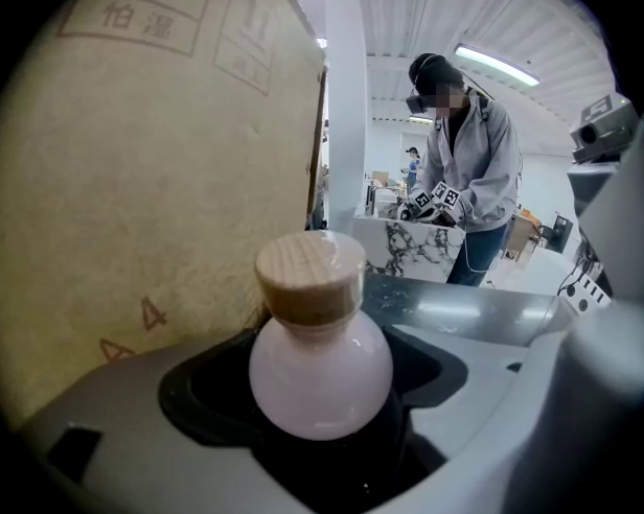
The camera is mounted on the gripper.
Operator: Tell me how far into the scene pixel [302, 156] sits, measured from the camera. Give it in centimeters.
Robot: 16.6 cm
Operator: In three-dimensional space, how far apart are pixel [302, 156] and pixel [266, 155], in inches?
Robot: 3.3 in
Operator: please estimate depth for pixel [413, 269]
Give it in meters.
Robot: 0.643 m
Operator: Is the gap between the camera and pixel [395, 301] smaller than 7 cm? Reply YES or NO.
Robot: NO
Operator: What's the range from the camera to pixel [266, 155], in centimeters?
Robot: 9.9 cm
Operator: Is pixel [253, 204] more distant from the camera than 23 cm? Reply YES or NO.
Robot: NO
